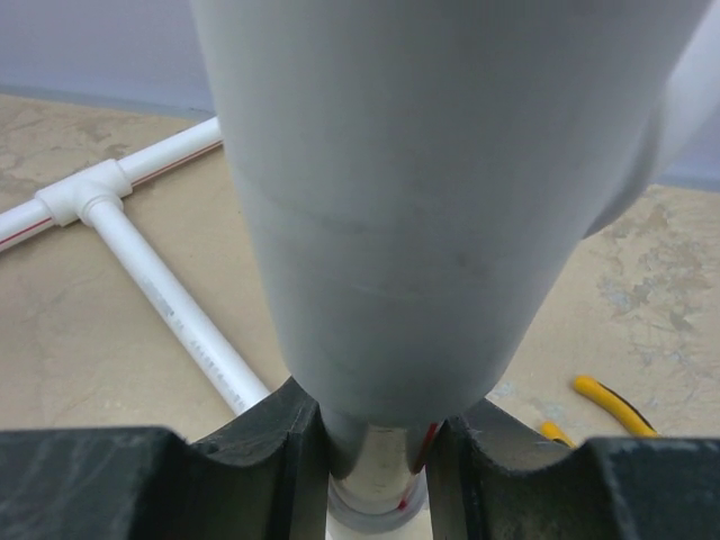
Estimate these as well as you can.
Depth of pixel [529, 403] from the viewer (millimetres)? 335 mm or so.
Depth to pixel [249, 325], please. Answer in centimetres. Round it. Estimated at 38 cm.
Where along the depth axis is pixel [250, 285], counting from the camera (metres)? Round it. 0.40 m or so.
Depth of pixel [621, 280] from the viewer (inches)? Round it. 16 in, roughly.
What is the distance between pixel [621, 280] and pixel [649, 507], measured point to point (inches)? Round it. My estimate is 17 in.
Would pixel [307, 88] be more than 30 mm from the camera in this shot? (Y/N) Y
